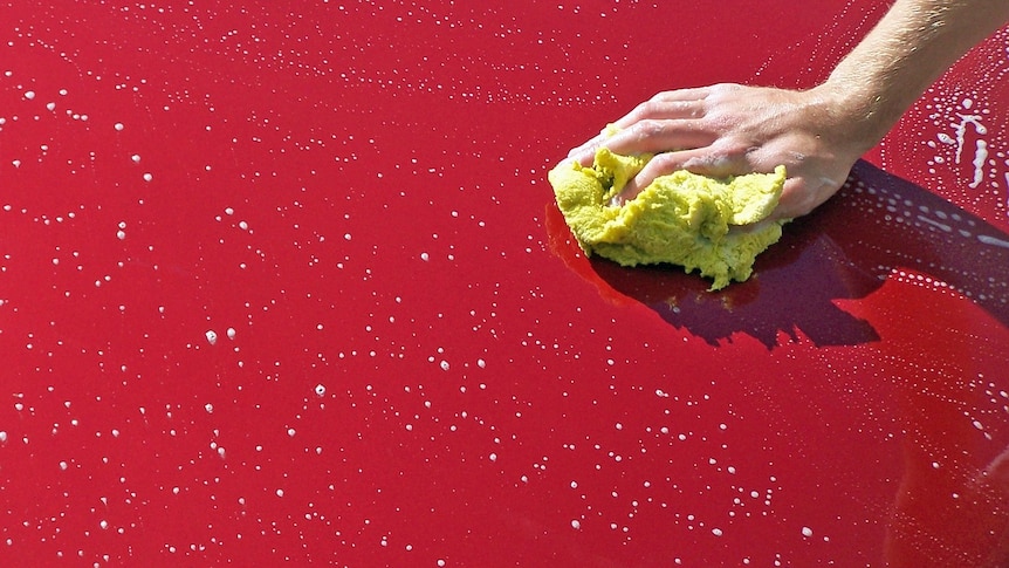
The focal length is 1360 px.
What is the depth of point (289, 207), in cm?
80.5
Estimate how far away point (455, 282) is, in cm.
79.4
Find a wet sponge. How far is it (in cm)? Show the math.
Location: (671, 216)
Opposite edges: (556, 197), (778, 232)
Apparent size = √((778 − 556)² + (232 − 197)²) = 225 px
Real size ≈ 13.5 cm
Depth = focal length × real size / apparent size = 1360 × 13.5 / 225 = 81.6 cm
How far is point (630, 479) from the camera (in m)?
0.744
